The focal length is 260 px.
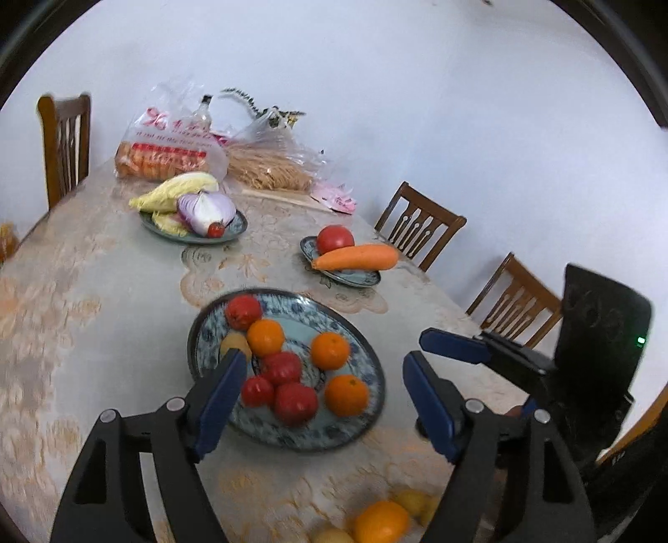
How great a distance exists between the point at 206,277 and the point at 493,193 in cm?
135.4

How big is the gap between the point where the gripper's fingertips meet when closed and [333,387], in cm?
6.7

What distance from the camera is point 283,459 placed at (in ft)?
0.472

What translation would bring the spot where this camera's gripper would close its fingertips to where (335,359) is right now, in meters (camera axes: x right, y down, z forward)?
(0.011, 0.027, 0.079)

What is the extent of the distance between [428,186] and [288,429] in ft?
5.075

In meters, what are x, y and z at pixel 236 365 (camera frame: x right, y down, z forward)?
(-0.037, 0.034, 0.101)

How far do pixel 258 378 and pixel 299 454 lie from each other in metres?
0.064

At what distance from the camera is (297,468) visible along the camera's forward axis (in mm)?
141

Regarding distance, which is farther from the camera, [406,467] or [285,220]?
[285,220]

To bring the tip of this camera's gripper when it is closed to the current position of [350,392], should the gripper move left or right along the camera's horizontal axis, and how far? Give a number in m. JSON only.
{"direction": "right", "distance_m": 0.021}

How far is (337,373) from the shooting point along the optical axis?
22.8 cm

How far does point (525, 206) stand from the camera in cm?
90.5

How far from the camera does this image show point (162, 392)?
14.4 centimetres

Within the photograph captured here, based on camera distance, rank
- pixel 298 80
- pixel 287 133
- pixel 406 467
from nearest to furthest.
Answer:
1. pixel 406 467
2. pixel 287 133
3. pixel 298 80

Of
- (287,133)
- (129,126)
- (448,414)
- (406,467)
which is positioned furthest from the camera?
(287,133)

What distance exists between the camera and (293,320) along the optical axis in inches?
10.30

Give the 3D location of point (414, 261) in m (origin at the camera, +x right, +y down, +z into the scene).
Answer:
(0.464, -0.123, 1.235)

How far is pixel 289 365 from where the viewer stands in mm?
178

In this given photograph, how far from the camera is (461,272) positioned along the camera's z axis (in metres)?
1.204

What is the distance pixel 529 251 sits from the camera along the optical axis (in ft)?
2.972

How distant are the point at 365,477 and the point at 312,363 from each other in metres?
0.113

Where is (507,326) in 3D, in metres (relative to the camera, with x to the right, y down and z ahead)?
(0.807, 0.176, 0.892)

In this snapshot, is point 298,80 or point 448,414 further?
point 298,80

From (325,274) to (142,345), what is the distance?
264 millimetres

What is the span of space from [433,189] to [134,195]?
4.822ft

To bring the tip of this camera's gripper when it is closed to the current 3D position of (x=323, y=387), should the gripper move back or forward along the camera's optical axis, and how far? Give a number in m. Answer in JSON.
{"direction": "forward", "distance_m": 0.077}
